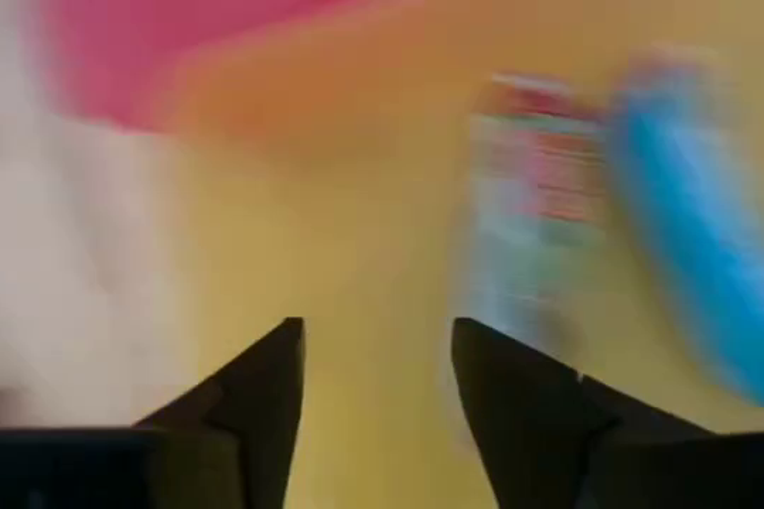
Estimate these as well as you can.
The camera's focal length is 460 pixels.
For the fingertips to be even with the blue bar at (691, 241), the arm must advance 0.047 metres.
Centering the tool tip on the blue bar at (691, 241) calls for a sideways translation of 0.107 metres right.
